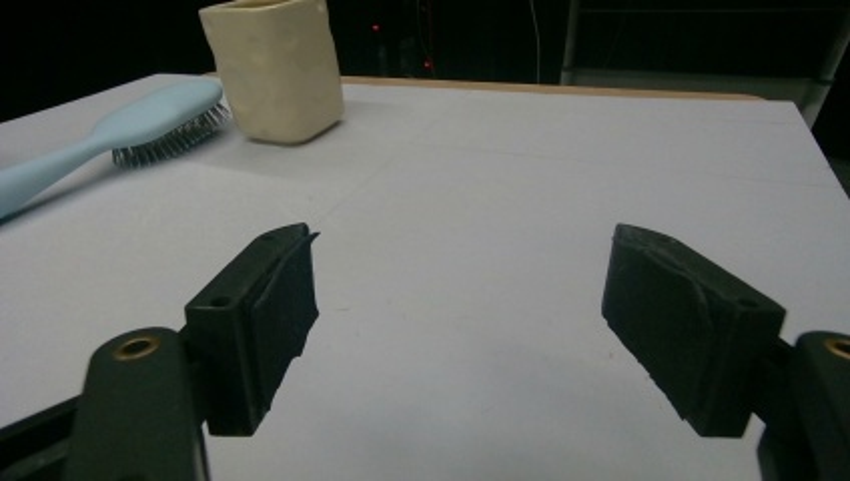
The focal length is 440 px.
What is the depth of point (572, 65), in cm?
156.8
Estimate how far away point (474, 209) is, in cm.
26.6
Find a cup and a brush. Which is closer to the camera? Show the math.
Cup: pixel (269, 41), depth ≈ 32.0 cm
Brush: pixel (173, 119), depth ≈ 36.1 cm
Comparison: 32.0 < 36.1
Closer to the camera: cup
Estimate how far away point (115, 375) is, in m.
0.058
